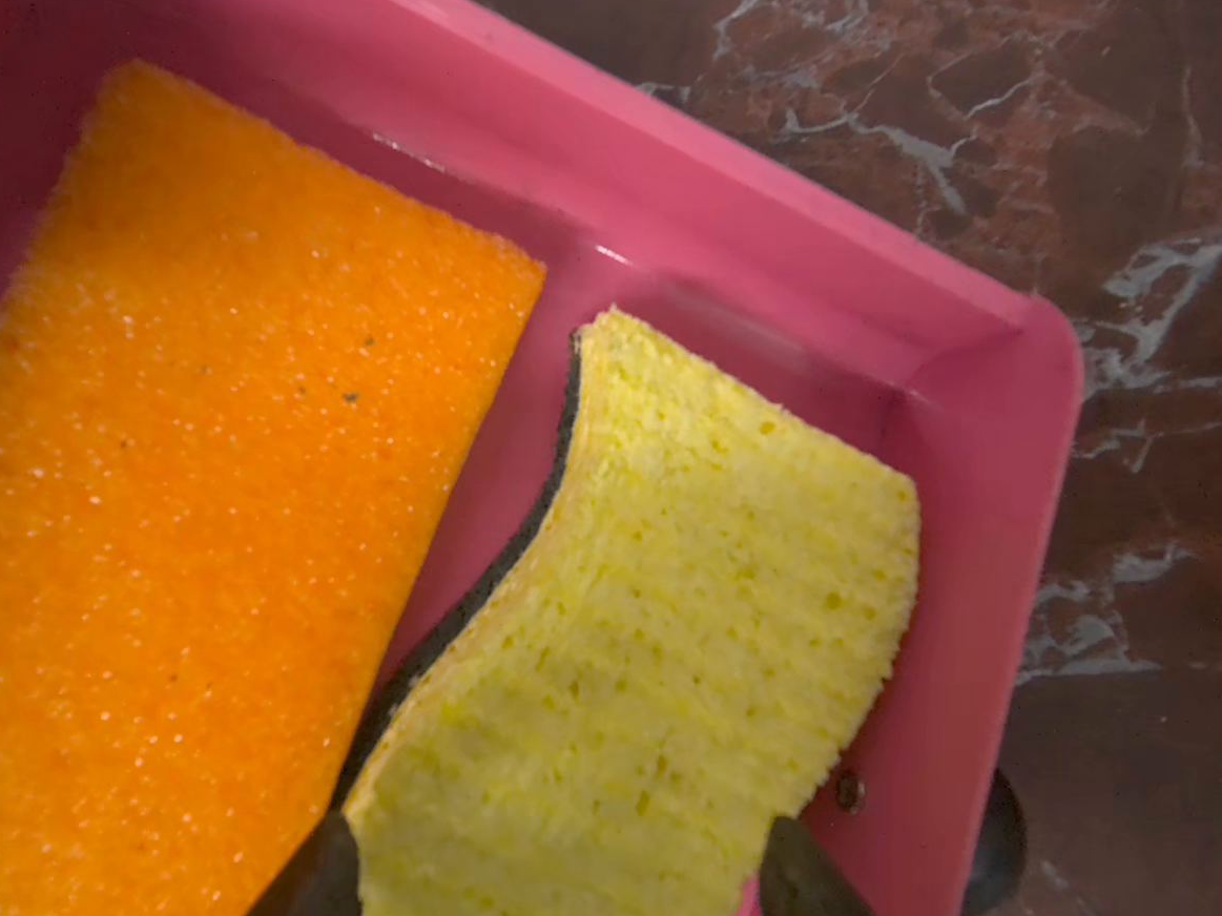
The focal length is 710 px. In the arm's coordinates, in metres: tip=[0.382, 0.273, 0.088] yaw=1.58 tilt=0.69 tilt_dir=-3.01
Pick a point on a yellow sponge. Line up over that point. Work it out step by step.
Yellow sponge: at (641, 707)
Going straight down, the gripper lands at: (565, 819)
Offset right in the picture ≈ 0.012 m
Offset up in the picture ≈ 0.015 m
Picture right, in the arm's axes = (cos(yaw), sin(yaw)) = (cos(1.58), sin(1.58)) = (-0.009, 1.000)
Picture up, in the arm's axes = (-sin(yaw), cos(yaw)) = (-1.000, -0.009)
Move = offset right × picture right + offset up × picture up = 0.012 × (-0.009, 1.000) + 0.015 × (-1.000, -0.009) = (-0.015, 0.012) m
Target = tip + move = (0.382, 0.273) + (-0.015, 0.012) = (0.367, 0.285) m
Distance to move = √((-0.015)² + 0.012²) = 0.019 m
Lined up before moving (within 0.02 m)? 0.019 < 0.02, so yes
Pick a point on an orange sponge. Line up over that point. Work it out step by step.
Orange sponge: at (39, 772)
Going straight down, the gripper lands at: (565, 819)
Offset right in the picture ≈ -0.073 m
Offset up in the picture ≈ 0.008 m
Picture right, in the arm's axes = (cos(yaw), sin(yaw)) = (cos(1.58), sin(1.58)) = (-0.009, 1.000)
Picture up, in the arm's axes = (-sin(yaw), cos(yaw)) = (-1.000, -0.009)
Move = offset right × picture right + offset up × picture up = -0.073 × (-0.009, 1.000) + 0.008 × (-1.000, -0.009) = (-0.007, -0.073) m
Target = tip + move = (0.382, 0.273) + (-0.007, -0.073) = (0.375, 0.200) m
Distance to move = √((-0.007)² + (-0.073)²) = 0.073 m
Lined up before moving (within 0.02 m)? 0.073 ≥ 0.02, so no
